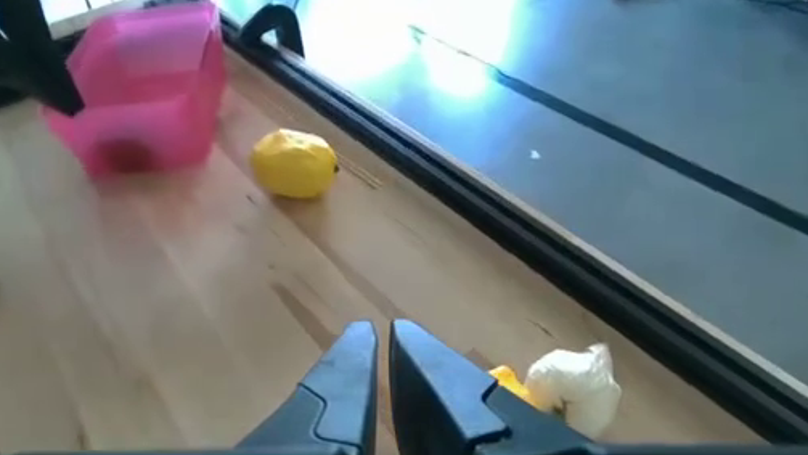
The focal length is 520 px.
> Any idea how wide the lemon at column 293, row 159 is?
63 mm
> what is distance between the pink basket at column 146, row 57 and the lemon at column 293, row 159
264 mm
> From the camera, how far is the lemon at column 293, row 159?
372 mm
